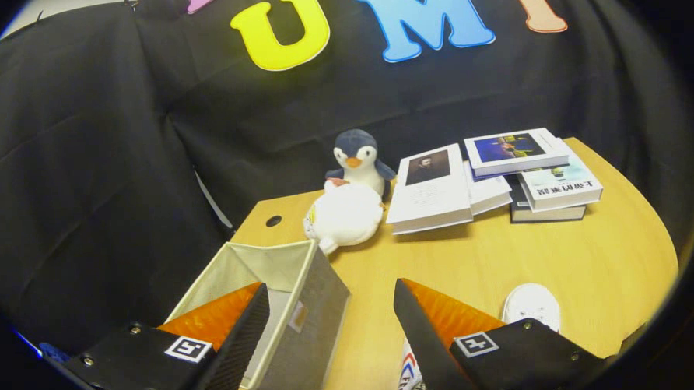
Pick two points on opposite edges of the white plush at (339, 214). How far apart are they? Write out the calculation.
Real size ≈ 14.7 cm
Endpoints: (315, 200), (372, 235)
Apparent size = √((372 − 315)² + (235 − 200)²) = 67 px
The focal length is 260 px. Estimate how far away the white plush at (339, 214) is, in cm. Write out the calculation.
Distance = focal length × real size / apparent size = 260 × 14.7 / 67 = 57.0 cm
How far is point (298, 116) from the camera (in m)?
0.829
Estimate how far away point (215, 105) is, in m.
0.864
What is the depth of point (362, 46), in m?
0.661
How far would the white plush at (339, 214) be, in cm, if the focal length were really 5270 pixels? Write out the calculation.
Distance = focal length × real size / apparent size = 5270 × 14.7 / 67 = 1156.3 cm
